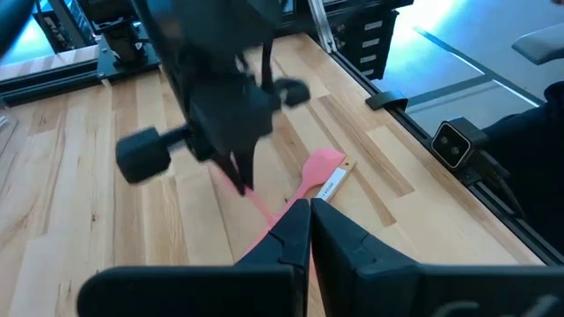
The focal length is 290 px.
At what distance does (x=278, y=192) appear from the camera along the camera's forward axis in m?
0.346

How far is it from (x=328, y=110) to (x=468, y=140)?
0.639 feet

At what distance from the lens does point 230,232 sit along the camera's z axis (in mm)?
314

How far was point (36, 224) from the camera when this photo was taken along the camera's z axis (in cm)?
34.2

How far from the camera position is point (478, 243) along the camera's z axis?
282 mm

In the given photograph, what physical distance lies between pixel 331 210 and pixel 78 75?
0.628 m

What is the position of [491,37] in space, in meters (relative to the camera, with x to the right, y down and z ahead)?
(1.627, -0.938, 2.195)

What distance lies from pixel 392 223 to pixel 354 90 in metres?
0.245

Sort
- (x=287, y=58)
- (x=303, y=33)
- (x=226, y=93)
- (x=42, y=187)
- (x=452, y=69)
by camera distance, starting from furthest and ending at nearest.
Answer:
(x=452, y=69) > (x=303, y=33) > (x=287, y=58) > (x=42, y=187) > (x=226, y=93)

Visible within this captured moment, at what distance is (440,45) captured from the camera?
86.20 inches

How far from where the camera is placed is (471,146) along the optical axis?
1.000 ft

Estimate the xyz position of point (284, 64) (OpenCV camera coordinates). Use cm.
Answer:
(0.4, -17.6, 54.1)

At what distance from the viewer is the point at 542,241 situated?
0.277m

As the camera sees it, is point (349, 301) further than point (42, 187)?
No

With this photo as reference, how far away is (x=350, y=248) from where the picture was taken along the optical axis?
0.066 m

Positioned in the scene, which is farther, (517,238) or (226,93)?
(517,238)

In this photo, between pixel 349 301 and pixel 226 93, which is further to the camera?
pixel 226 93

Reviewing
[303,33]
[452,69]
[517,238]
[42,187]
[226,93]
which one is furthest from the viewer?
[452,69]

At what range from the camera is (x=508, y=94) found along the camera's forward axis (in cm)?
174.1

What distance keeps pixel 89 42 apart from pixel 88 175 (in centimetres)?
177.5

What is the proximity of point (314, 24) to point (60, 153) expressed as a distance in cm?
51.5

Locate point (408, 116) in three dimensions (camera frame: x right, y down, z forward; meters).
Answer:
(0.185, -0.060, 0.415)

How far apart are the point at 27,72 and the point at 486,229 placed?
84.1cm
